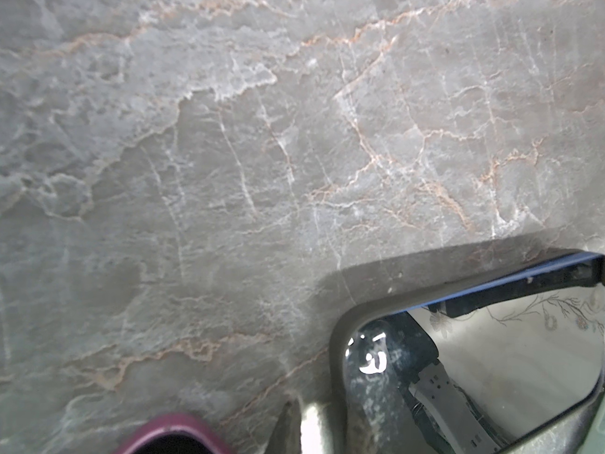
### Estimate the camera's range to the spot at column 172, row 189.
3.6 in

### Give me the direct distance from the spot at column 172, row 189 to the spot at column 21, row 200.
1.3 in

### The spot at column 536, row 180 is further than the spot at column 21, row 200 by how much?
2.5 in

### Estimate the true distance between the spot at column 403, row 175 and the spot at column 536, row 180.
3.1 in

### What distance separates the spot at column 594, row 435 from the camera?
6.0 in

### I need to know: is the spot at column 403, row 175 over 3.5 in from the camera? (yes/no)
Yes

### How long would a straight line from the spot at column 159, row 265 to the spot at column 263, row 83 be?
2.3 in

